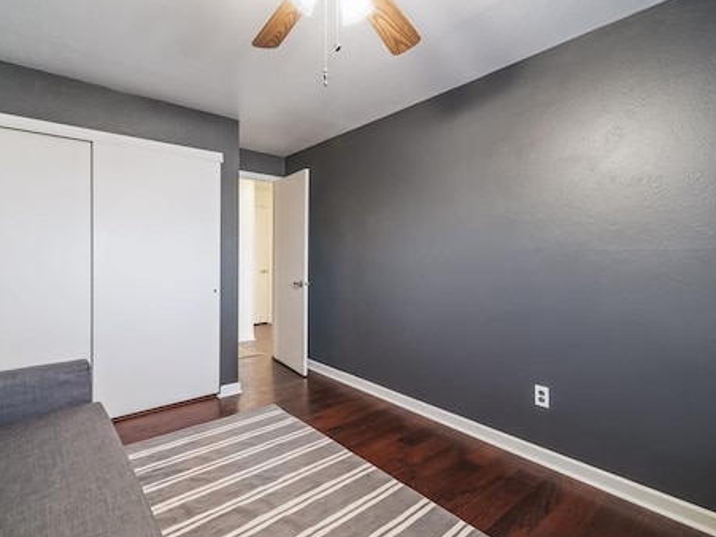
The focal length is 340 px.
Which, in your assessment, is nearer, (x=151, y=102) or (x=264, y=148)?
(x=151, y=102)

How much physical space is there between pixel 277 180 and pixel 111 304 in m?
2.06

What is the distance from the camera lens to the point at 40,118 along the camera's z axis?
1.98 m

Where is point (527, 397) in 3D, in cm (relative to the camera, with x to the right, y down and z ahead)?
(99, 76, 219)

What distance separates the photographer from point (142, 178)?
7.79 ft

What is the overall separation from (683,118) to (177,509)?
114 inches

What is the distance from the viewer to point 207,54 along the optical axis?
1.89 meters

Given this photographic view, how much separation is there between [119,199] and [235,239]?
35.8 inches

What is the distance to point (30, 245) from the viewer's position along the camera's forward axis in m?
1.96

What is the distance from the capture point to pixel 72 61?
189cm

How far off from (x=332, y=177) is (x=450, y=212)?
1.37m

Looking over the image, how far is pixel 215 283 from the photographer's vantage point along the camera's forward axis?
2.78 m

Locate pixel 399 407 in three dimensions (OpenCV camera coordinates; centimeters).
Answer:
(30, 109, 281)

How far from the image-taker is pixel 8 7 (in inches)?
56.8

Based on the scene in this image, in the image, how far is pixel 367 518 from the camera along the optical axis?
160 cm

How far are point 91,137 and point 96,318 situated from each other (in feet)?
4.08

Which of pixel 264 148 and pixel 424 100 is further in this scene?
pixel 264 148

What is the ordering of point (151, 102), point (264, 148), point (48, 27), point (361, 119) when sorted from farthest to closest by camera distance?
point (264, 148) > point (361, 119) > point (151, 102) > point (48, 27)

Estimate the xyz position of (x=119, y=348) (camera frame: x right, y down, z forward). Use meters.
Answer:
(-1.73, 0.57, 2.33)

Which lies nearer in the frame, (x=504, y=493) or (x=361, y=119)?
(x=504, y=493)

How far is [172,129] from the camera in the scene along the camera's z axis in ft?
8.28

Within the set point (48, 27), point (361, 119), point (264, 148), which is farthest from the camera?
point (264, 148)

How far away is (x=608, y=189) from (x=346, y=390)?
7.84ft
